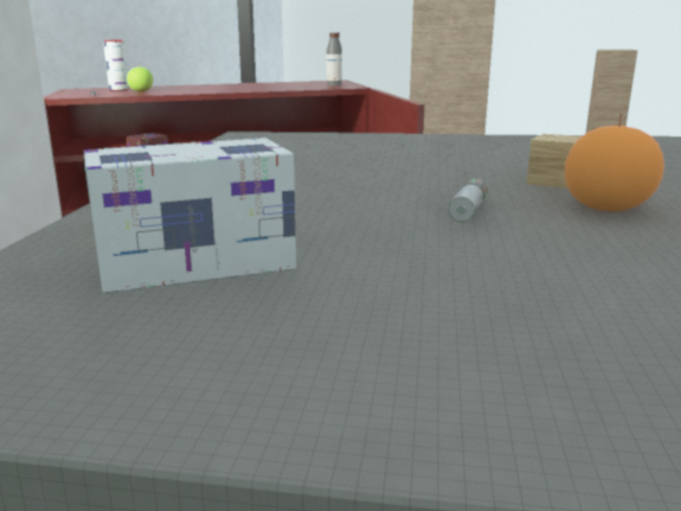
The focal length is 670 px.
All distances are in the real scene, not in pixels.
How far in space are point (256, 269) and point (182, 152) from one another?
0.09 m

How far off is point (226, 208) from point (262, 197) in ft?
0.08

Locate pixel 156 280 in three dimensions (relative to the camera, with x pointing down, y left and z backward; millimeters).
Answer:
(15, 113, -407)

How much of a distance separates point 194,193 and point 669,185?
481mm

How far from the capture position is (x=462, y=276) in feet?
1.40

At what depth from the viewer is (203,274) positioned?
0.42m

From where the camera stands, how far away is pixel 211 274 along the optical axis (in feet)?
1.37

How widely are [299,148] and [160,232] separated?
0.50 meters

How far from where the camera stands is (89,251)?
47.3 cm

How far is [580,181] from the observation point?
555mm

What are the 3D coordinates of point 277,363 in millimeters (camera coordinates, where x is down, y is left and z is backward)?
(51, 30, -315)

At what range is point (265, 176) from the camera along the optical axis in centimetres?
41.2

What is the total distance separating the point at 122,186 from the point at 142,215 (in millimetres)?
20

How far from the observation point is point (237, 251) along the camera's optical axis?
42.0 centimetres

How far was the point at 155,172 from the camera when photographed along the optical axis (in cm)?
38.8

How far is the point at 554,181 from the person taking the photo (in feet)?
2.16

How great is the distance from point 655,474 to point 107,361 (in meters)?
0.24

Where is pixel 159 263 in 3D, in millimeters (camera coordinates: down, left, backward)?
(5, 111, -404)
